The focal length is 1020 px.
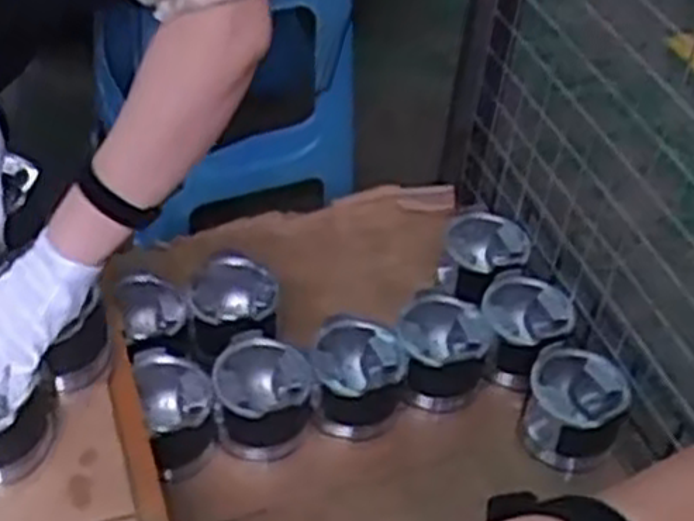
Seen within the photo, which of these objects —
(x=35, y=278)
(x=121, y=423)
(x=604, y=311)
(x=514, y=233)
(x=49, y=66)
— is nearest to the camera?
(x=35, y=278)

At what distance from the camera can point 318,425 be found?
3.348 feet

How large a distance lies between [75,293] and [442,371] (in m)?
0.394

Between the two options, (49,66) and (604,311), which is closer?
(604,311)

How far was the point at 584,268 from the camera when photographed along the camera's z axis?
42.21 inches

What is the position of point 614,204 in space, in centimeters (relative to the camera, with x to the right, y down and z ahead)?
(25.6, -5.3, 98.9)

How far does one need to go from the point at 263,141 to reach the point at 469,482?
58.2cm

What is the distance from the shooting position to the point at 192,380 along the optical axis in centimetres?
99.5

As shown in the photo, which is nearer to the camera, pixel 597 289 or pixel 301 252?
pixel 597 289

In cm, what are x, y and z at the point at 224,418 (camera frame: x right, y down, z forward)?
(-11.8, 15.3, 98.1)

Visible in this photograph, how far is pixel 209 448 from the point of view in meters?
1.014

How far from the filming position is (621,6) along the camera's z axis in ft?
3.581

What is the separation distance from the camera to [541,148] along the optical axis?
1108 mm

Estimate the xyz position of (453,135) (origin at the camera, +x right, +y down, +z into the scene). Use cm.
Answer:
(13.2, -15.4, 127.1)

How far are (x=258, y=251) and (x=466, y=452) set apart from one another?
1.145 ft

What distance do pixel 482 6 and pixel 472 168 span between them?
191mm

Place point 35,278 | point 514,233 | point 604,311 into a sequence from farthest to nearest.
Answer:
point 514,233 > point 604,311 > point 35,278

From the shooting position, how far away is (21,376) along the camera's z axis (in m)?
0.824

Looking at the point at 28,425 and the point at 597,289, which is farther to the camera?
the point at 597,289

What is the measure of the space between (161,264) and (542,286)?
1.468ft

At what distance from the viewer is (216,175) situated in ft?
4.614

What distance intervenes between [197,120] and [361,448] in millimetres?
398

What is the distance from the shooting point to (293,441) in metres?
1.013
